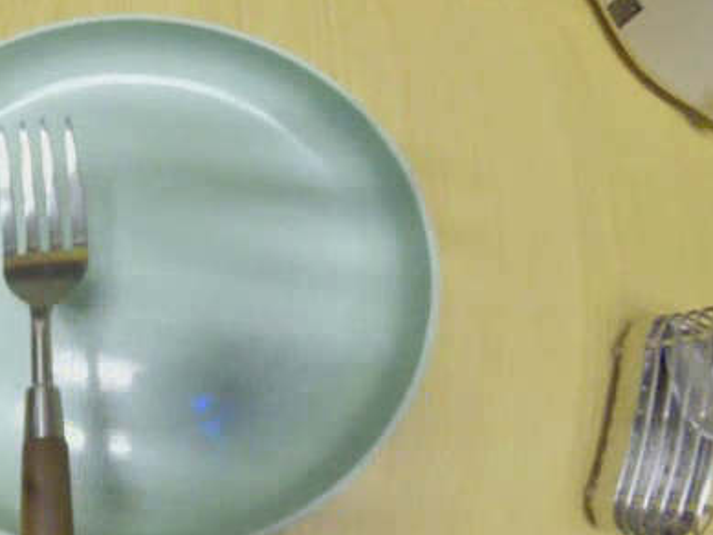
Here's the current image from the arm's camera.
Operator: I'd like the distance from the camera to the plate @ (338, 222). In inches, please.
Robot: Roughly 8 inches.
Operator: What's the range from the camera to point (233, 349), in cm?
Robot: That's 19 centimeters.
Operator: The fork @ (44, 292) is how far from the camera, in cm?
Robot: 15 centimeters, roughly.
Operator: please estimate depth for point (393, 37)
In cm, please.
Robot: Estimated at 27 centimeters.
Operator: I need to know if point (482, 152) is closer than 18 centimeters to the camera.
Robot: No
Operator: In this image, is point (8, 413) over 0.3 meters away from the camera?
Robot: No
